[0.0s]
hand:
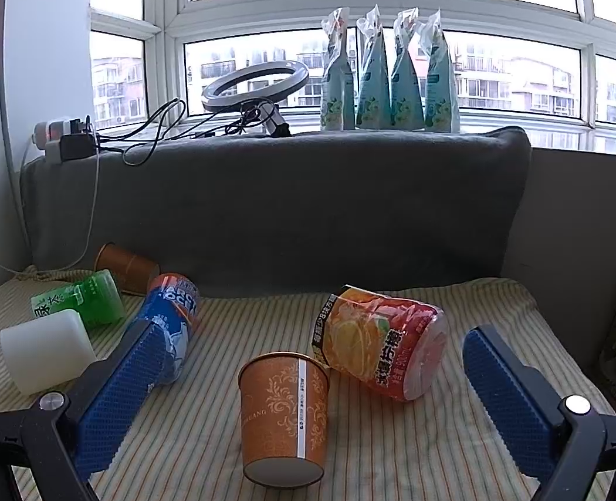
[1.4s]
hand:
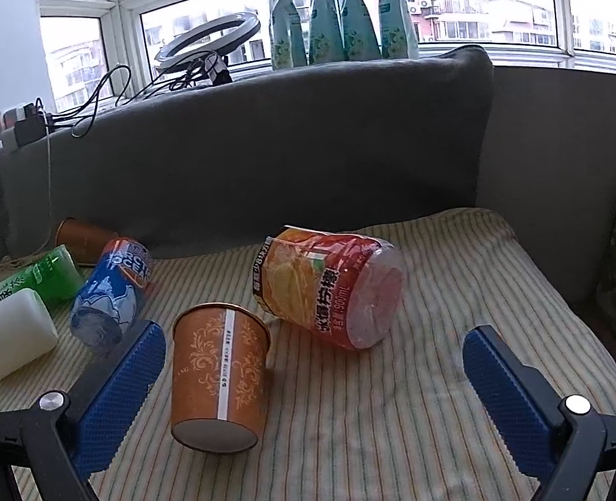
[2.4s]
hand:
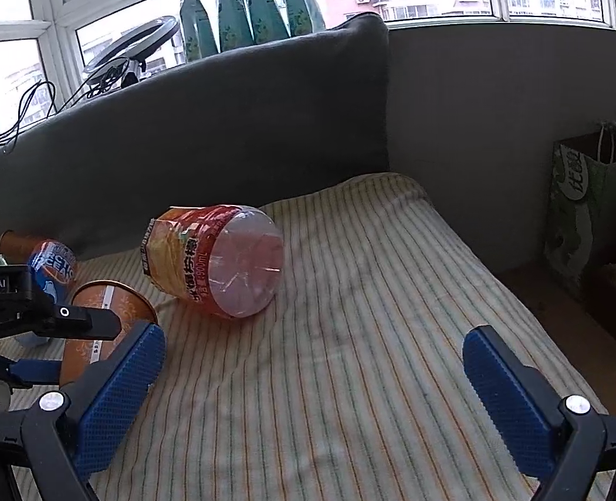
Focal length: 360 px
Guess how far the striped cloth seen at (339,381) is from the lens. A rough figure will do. about 0.20 meters
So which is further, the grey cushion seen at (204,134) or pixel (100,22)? pixel (100,22)
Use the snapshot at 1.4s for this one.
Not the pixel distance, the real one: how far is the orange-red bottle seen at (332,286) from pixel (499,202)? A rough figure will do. about 0.34 meters
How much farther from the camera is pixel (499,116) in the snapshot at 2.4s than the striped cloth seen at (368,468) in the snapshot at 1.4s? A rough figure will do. 0.25 meters
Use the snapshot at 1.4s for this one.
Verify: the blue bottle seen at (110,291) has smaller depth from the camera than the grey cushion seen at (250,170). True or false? true
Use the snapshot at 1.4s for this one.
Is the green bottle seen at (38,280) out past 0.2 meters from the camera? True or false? true
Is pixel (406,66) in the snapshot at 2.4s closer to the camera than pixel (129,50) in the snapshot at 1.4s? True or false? true
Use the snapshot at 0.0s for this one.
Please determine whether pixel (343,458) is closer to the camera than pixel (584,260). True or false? true
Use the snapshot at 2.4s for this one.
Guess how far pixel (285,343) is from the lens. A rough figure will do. about 0.24 meters
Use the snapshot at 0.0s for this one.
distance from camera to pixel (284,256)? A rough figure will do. about 0.49 meters
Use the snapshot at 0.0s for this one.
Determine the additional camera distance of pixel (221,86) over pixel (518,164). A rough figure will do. about 0.37 meters
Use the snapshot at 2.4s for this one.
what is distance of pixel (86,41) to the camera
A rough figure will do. about 0.96 meters
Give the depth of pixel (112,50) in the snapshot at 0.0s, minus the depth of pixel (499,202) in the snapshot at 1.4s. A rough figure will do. 0.42 meters
